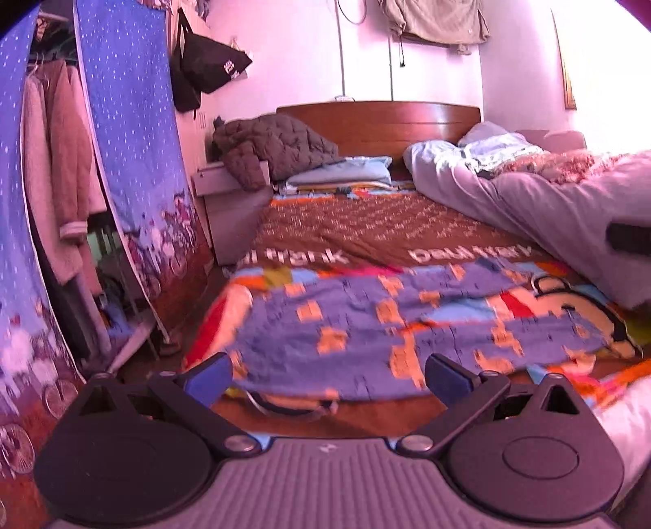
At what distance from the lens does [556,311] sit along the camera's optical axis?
49.9cm

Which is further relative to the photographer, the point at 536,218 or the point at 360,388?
the point at 536,218

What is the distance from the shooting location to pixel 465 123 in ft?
6.111

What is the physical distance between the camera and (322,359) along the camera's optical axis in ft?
1.315

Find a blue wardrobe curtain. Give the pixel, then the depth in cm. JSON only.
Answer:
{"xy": [130, 143], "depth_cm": 80.4}

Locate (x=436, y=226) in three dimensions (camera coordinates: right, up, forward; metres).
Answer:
(0.373, 0.190, 0.995)

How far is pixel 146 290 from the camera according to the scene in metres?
0.916

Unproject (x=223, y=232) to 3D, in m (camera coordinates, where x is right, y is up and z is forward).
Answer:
(-0.626, 0.288, 1.692)

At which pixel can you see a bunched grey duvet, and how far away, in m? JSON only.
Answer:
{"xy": [550, 203], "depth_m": 0.662}

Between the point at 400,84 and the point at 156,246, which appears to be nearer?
the point at 156,246

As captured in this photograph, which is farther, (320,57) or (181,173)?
(320,57)

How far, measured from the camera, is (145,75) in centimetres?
82.1

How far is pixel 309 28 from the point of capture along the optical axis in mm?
1602

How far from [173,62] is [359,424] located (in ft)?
5.268

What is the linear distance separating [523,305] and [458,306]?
0.495 feet

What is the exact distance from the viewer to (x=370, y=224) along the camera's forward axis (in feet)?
3.472

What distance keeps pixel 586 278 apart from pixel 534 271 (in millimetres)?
166

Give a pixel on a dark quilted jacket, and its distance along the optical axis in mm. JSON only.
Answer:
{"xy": [278, 147], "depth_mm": 1513}

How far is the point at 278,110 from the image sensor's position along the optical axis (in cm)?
183.5

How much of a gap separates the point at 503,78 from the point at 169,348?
256.8 centimetres
